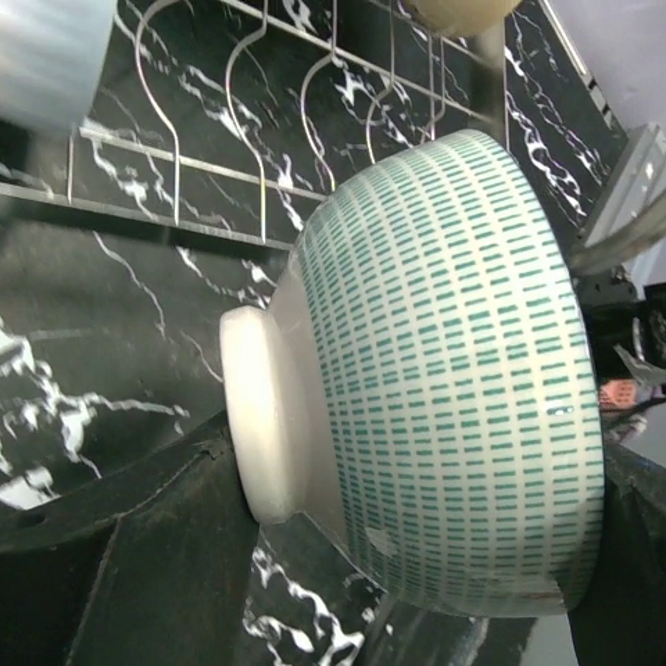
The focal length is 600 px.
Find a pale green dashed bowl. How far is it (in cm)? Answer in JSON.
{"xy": [411, 396], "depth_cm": 9.6}
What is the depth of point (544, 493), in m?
0.093
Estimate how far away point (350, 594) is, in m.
0.327
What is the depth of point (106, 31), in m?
0.154
